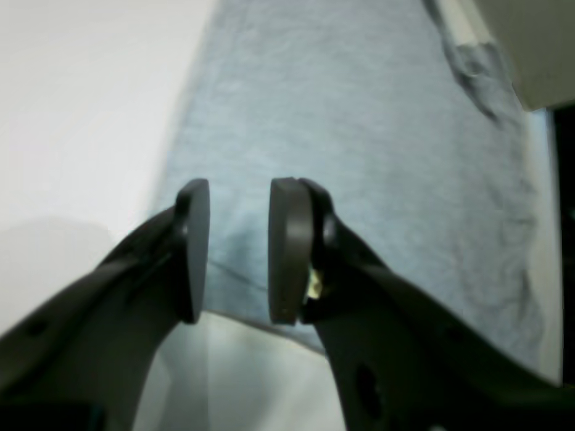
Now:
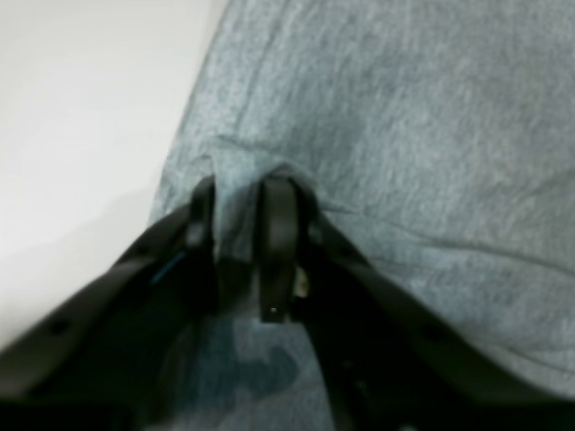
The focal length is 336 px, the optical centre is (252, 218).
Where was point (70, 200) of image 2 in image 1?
out of view
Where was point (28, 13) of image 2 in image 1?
out of view
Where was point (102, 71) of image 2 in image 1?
out of view
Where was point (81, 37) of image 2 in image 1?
out of view
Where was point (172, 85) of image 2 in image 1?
out of view
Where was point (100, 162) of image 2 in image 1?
out of view
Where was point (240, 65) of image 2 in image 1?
out of view
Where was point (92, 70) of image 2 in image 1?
out of view
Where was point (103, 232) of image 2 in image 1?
out of view
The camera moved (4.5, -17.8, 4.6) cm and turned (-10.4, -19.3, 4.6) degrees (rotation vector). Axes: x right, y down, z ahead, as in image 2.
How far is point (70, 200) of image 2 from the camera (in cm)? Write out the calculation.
Same point in image 1: out of view, so can't triangulate
Estimated depth ≈ 12.8 cm
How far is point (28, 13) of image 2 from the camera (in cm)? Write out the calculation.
Same point in image 1: out of view, so can't triangulate
Estimated depth ≈ 12.5 cm
